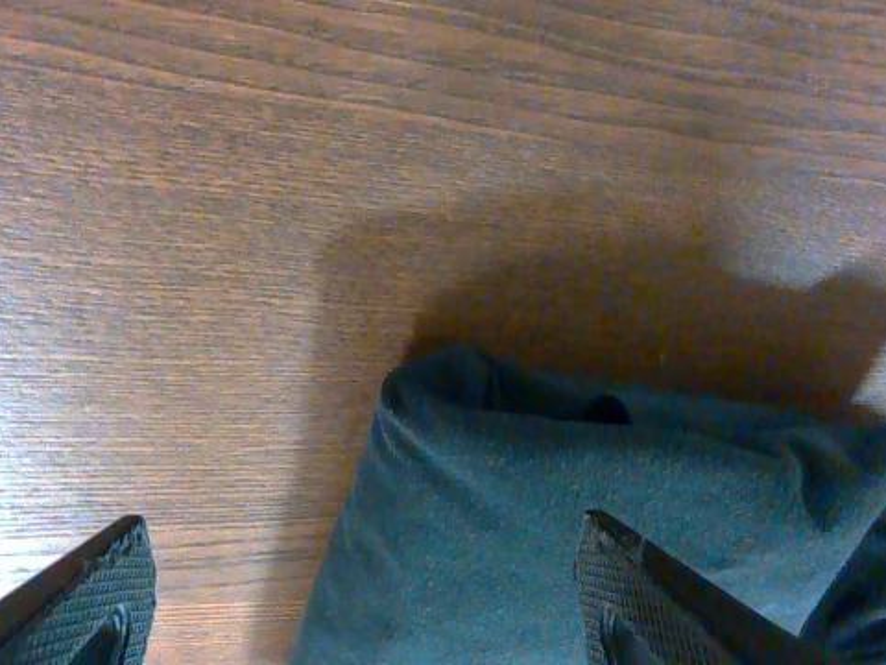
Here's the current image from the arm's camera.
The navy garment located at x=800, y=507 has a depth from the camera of 18 centimeters.
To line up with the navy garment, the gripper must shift right.
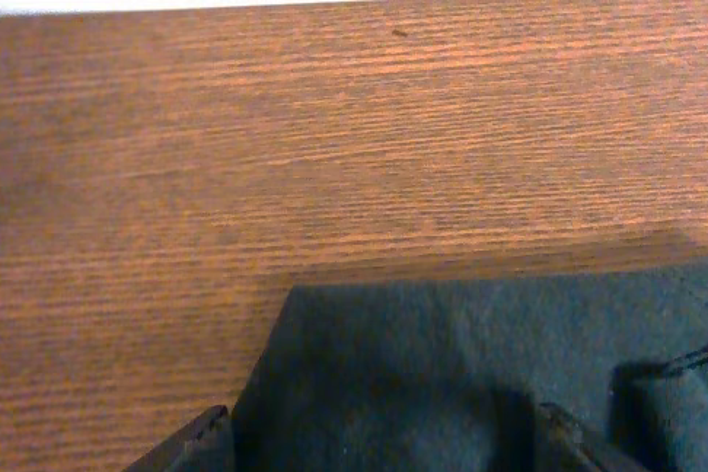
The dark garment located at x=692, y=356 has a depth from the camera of 10 centimeters.
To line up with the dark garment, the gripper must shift right.
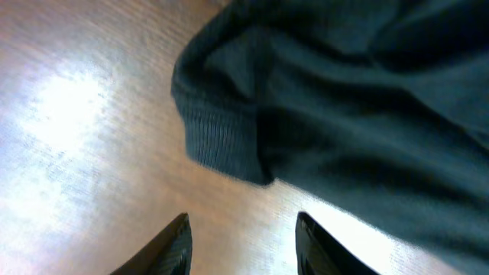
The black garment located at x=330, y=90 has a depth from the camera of 11 centimeters.
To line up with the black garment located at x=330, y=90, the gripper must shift right.
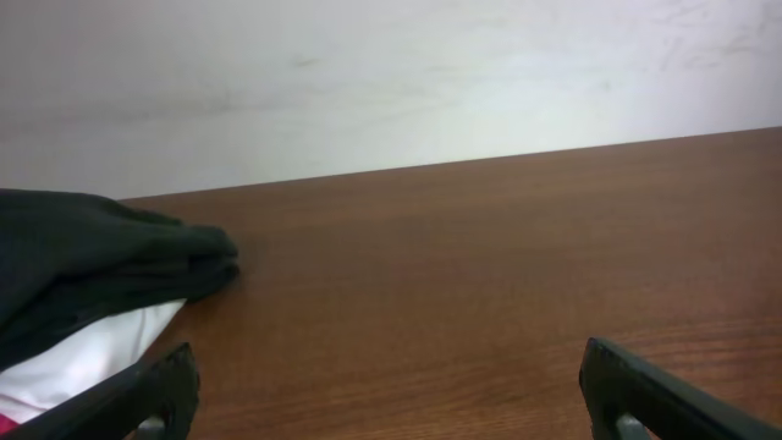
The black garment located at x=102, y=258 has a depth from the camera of 28 centimeters.
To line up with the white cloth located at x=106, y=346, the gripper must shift left.
